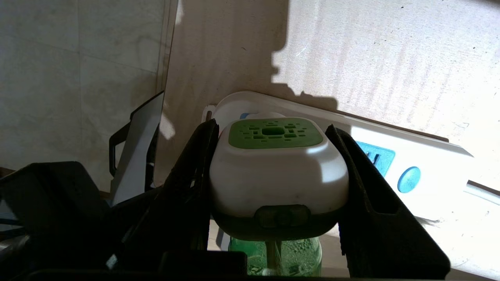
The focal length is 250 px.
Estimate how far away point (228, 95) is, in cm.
17.5
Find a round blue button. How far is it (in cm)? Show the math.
Pixel: (410, 176)
Edges: (401, 192), (416, 167)
Size in the image = √((416 - 401)² + (192 - 167)²) = 29 px
Actual size ≈ 2.1 cm
Depth = focal length × actual size / size in the image = 250 × 2.1 / 29 = 18.1 cm
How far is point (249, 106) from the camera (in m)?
0.158
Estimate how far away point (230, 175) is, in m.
0.080
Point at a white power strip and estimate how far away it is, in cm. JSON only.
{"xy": [427, 168], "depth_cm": 17.7}
